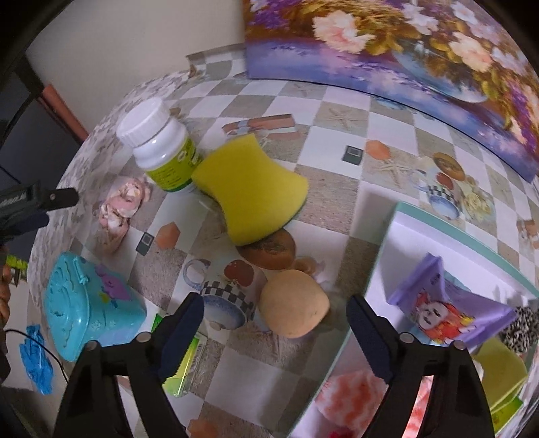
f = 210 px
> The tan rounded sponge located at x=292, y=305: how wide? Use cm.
4.8 cm.
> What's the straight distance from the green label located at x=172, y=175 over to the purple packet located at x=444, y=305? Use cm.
23.5 cm.
